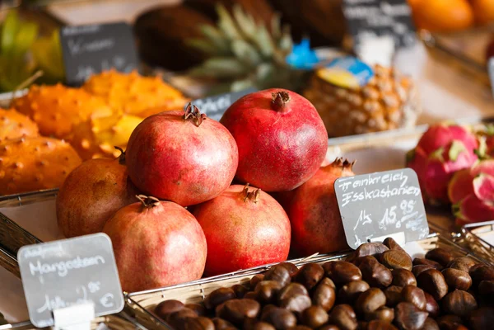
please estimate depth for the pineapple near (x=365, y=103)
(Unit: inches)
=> approximately 45.7 in
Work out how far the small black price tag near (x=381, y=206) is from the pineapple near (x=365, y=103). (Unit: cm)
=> approximately 34.6 cm
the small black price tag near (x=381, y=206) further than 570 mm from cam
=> yes
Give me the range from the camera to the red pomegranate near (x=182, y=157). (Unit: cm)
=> approximately 75.6 cm
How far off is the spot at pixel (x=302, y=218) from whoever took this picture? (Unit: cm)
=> approximately 82.3 cm
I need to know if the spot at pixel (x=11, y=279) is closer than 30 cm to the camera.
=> no
